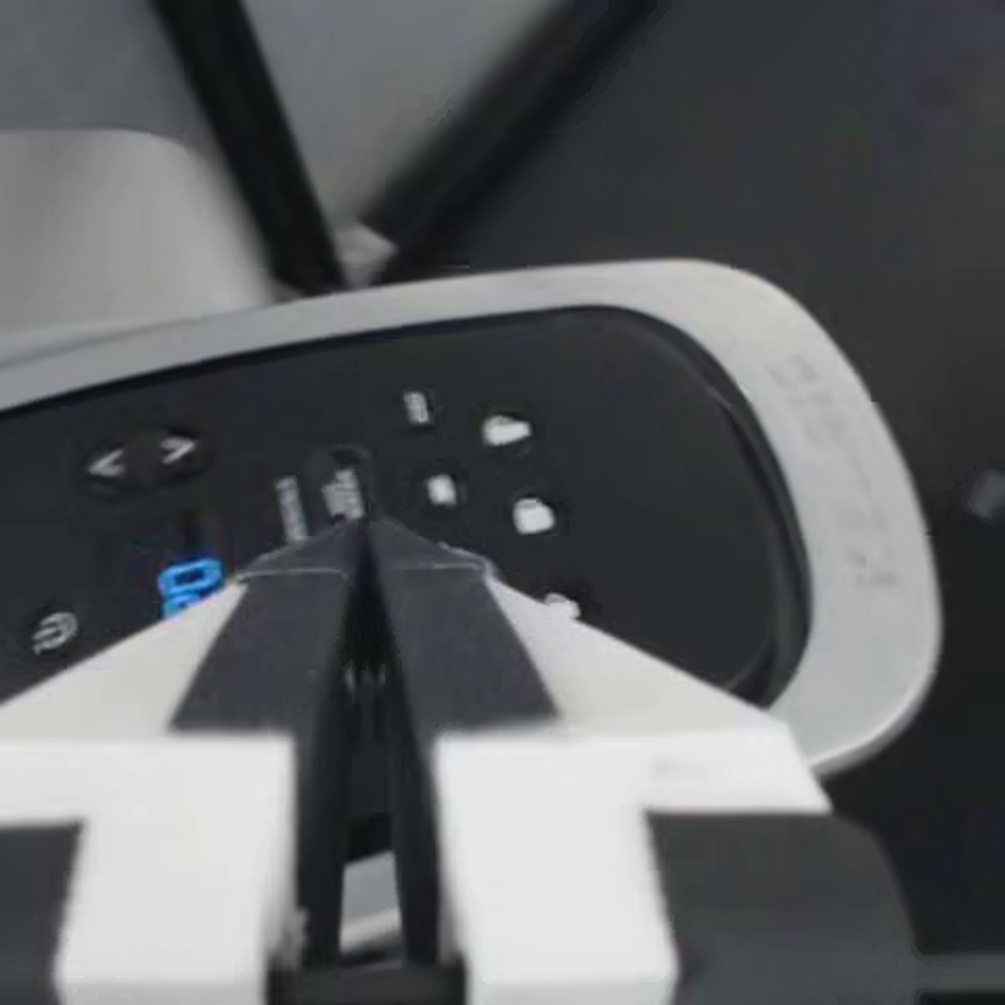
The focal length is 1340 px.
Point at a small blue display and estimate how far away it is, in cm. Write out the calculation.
Position in the image: (189, 581)
Edge pixels: (162, 594), (220, 565)
Size in the image = √((220 − 162)² + (594 − 565)²) = 65 px
Real size ≈ 1.0 cm
Depth = focal length × real size / size in the image = 1340 × 1.0 / 65 = 20.6 cm
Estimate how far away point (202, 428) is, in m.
0.223
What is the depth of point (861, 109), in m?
0.548
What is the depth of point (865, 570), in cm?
21.6
